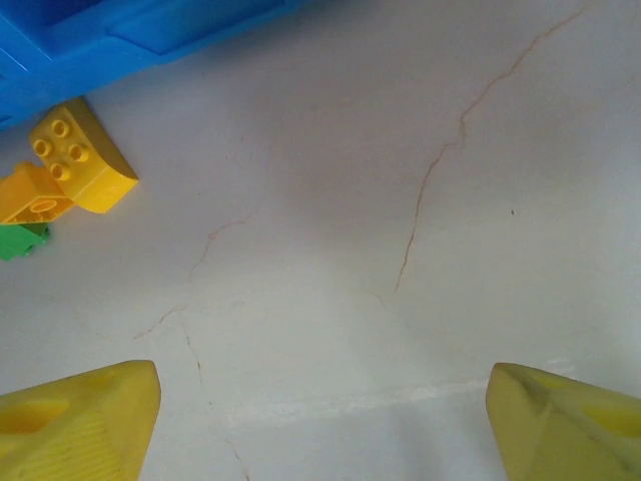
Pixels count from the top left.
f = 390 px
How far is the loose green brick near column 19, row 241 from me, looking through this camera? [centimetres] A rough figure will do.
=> About 23 centimetres.
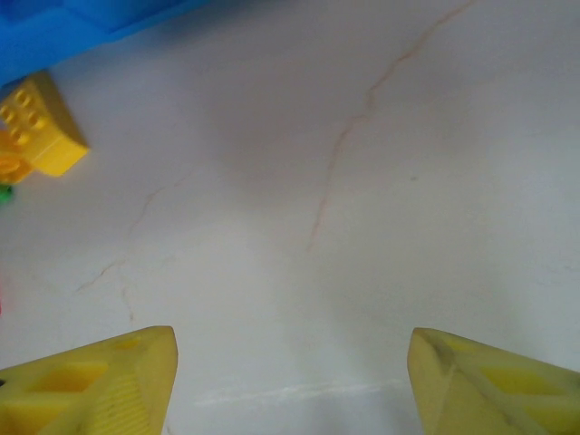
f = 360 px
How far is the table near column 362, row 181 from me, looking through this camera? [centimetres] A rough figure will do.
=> About 18 centimetres.
